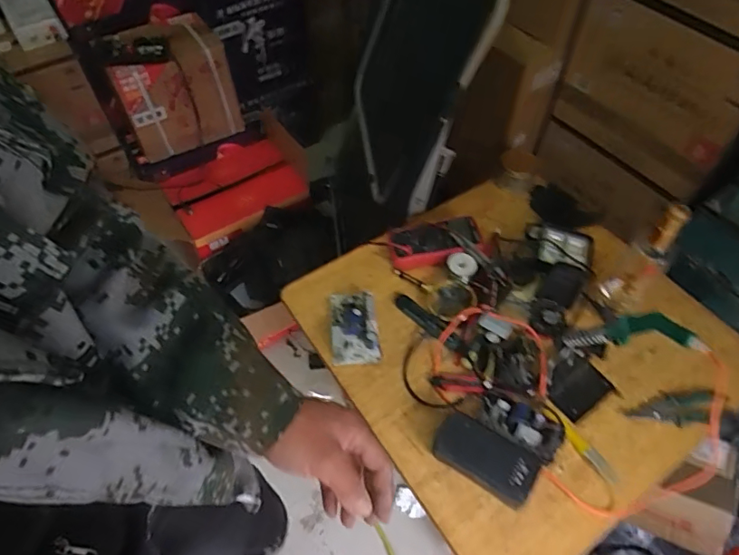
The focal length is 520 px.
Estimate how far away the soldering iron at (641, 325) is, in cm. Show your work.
Opposite edges: (562, 339), (704, 343)
Actual size across the line of sight ≈ 21.9 cm
Apparent size = √((704 - 562)² + (343 - 339)²) = 142 px
Depth = focal length · actual size / apparent size = 520 · 21.9 / 142 = 80.2 cm
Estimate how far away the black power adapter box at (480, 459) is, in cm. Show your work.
Opposite edges: (438, 425), (532, 487)
Actual size across the line of sight ≈ 17.3 cm
Apparent size = √((532 - 438)² + (487 - 425)²) = 113 px
Depth = focal length · actual size / apparent size = 520 · 17.3 / 113 = 79.6 cm
